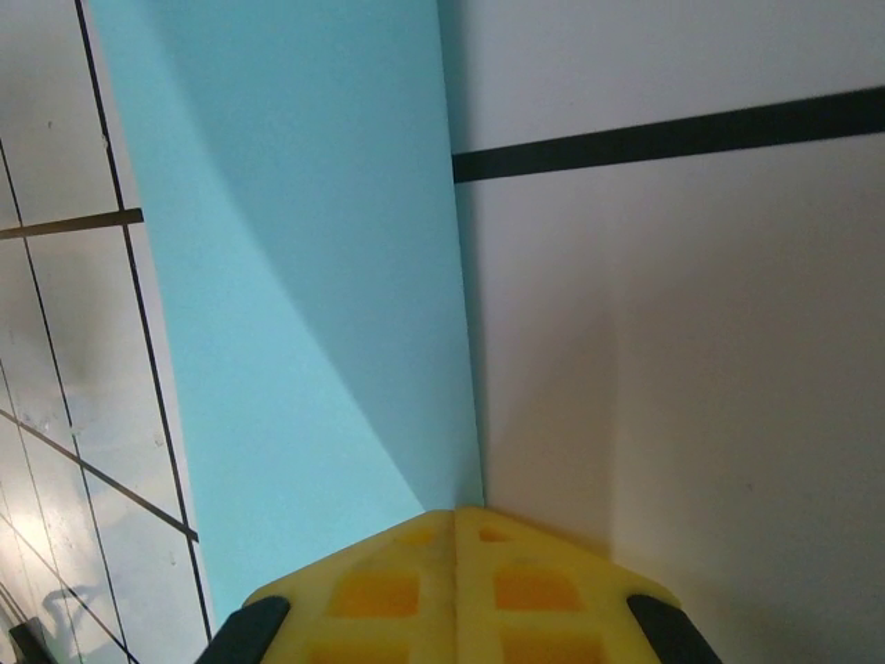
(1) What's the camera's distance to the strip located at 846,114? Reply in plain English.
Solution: As far as I can tell, the strip located at 846,114 is 50 millimeters from the camera.
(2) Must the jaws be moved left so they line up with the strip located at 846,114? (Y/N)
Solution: N
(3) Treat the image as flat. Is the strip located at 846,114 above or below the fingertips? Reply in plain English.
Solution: The strip located at 846,114 appears above the fingertips in the image.
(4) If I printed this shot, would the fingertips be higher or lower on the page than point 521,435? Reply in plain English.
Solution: In the shot, the fingertips appear lower than point 521,435.
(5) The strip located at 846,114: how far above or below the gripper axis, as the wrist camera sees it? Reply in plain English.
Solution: Relative to where the jaws point in the wrist view, the strip located at 846,114 is 69 millimeters up.
